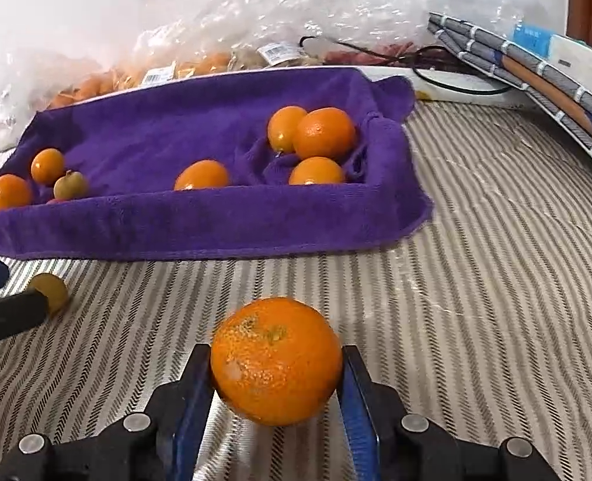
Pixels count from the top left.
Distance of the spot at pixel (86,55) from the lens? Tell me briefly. I'd estimate 0.448m.
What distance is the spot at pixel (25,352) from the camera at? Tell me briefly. Its depth is about 0.146m.
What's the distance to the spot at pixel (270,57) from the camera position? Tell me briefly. It's about 0.362m away.
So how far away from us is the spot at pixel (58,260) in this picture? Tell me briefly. 0.199m.
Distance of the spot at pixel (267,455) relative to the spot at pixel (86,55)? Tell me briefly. Around 0.599m.
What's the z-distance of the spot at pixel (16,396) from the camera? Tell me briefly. The spot at pixel (16,396) sits about 0.125m away.
